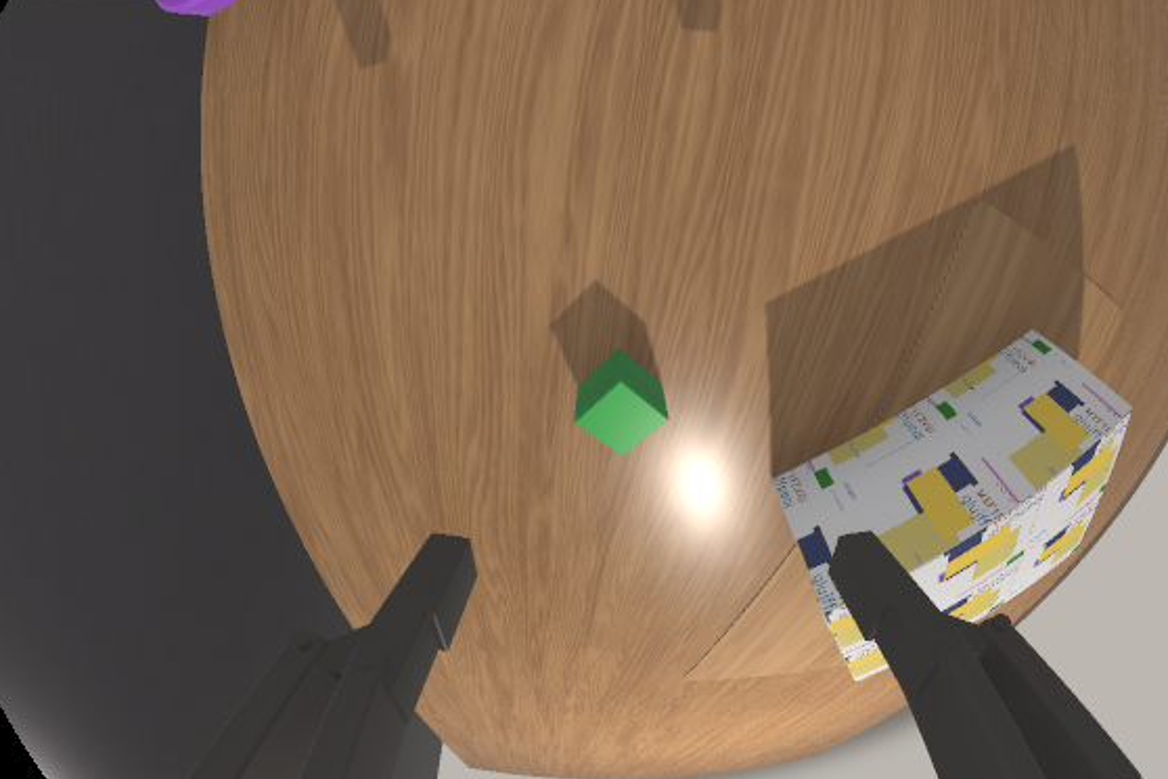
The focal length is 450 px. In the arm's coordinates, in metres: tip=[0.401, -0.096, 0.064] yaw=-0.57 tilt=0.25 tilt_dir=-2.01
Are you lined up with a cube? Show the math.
Cube: at (620, 403)
Going straight down, the gripper lands at: (636, 360)
Offset right in the picture ≈ -0.007 m
Offset up in the picture ≈ -0.003 m
Picture right, in the arm's axes = (cos(yaw), sin(yaw)) = (cos(-0.57), sin(-0.57)) = (0.842, -0.540)
Picture up, in the arm's axes = (-sin(yaw), cos(yaw)) = (0.540, 0.842)
Move = offset right × picture right + offset up × picture up = -0.007 × (0.842, -0.540) + (-0.003) × (0.540, 0.842) = (-0.008, 0.001) m
Goal = tip + move = (0.401, -0.096) + (-0.008, 0.001) = (0.393, -0.095) m
Length of the move = √((-0.008)² + 0.001²) = 0.008 m
Lined up (within 0.02 m)? 0.008 < 0.02, so yes
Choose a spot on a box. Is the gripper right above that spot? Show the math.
Box: at (963, 486)
Going straight down, the gripper lands at: (636, 360)
Offset right in the picture ≈ 0.148 m
Offset up in the picture ≈ -0.031 m
Picture right, in the arm's axes = (cos(yaw), sin(yaw)) = (cos(-0.57), sin(-0.57)) = (0.842, -0.540)
Picture up, in the arm's axes = (-sin(yaw), cos(yaw)) = (0.540, 0.842)
Move = offset right × picture right + offset up × picture up = 0.148 × (0.842, -0.540) + (-0.031) × (0.540, 0.842) = (0.108, -0.106) m
Goal = tip + move = (0.401, -0.096) + (0.108, -0.106) = (0.509, -0.202) m
Length of the move = √(0.108² + (-0.106)²) = 0.151 m
Lined up (within 0.02 m)? 0.151 ≥ 0.02, so no
